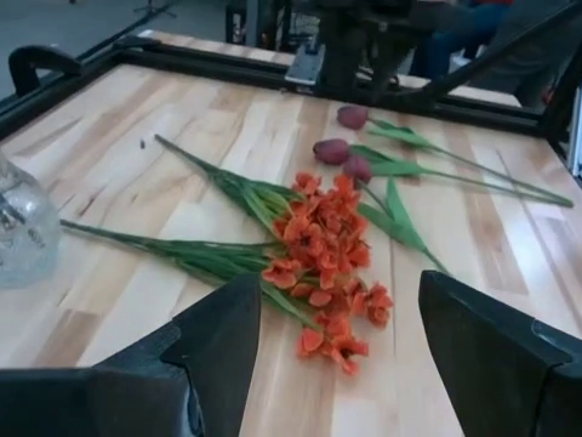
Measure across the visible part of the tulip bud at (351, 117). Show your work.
Real size: about 4.5 cm
Edges: (337, 117), (367, 117)
Size in pixels = 367 - 337 = 30 px
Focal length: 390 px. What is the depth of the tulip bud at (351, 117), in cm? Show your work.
Distance from the camera = focal length * real size / size in pixels = 390 * 4.5 / 30 = 58.5 cm
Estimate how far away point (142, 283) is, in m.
0.320
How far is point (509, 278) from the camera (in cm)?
38.2
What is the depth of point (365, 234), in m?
0.403
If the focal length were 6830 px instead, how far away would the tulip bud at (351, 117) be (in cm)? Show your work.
Distance from the camera = focal length * real size / size in pixels = 6830 * 4.5 / 30 = 1024.5 cm
